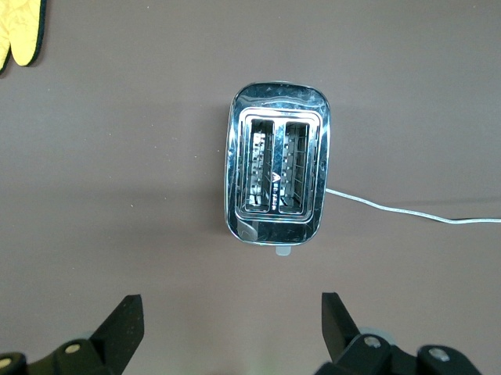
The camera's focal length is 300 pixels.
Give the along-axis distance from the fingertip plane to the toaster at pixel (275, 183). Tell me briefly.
30.9 centimeters from the fingertips.
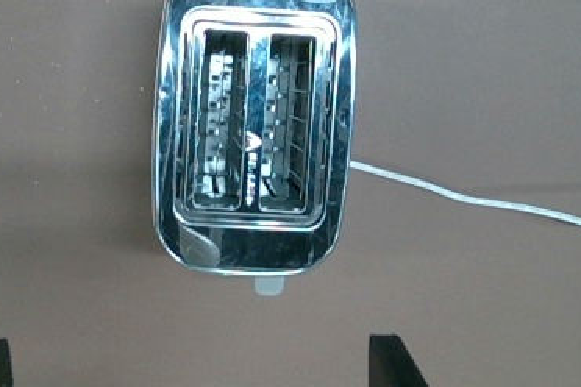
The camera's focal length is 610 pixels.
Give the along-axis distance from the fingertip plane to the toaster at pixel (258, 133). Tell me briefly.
31.6 centimeters from the fingertips.
